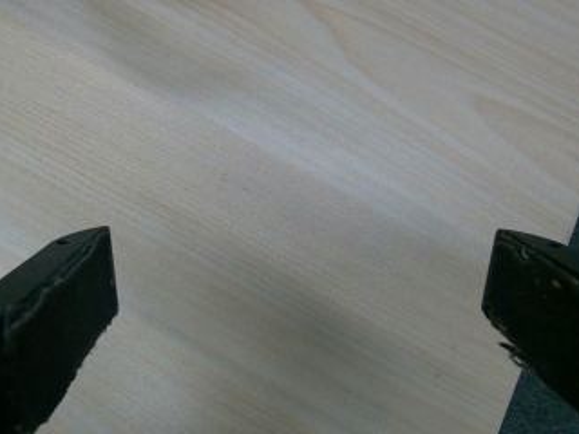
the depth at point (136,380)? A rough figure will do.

About 5 inches

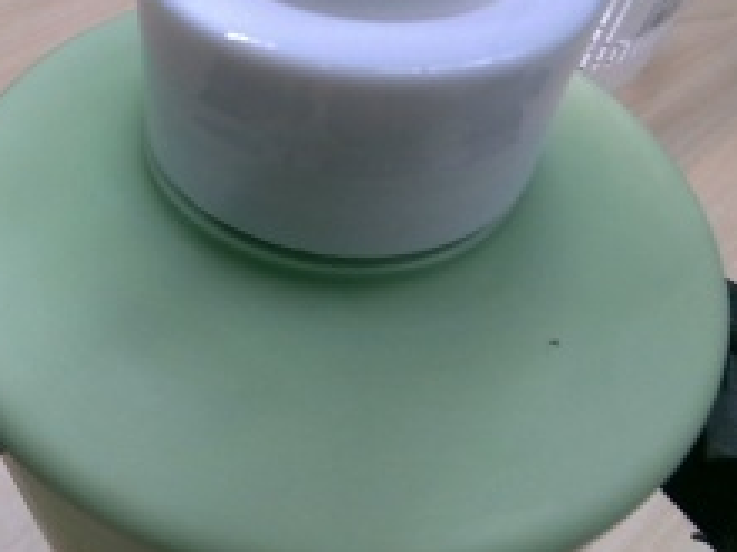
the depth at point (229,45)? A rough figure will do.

About 2 inches

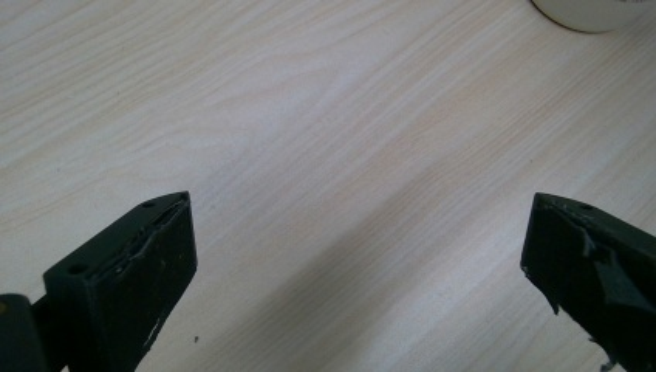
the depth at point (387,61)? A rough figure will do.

About 7 inches

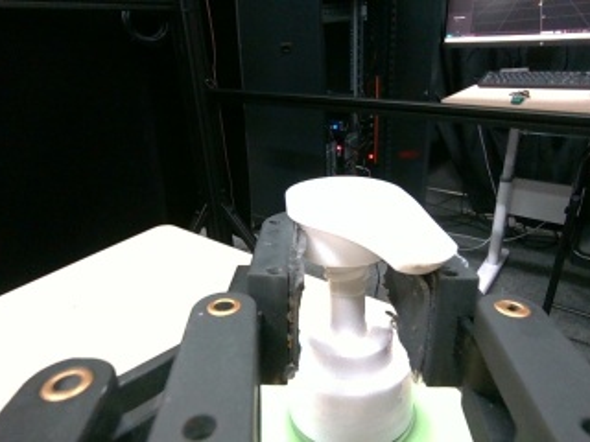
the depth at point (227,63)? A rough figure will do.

About 57 inches

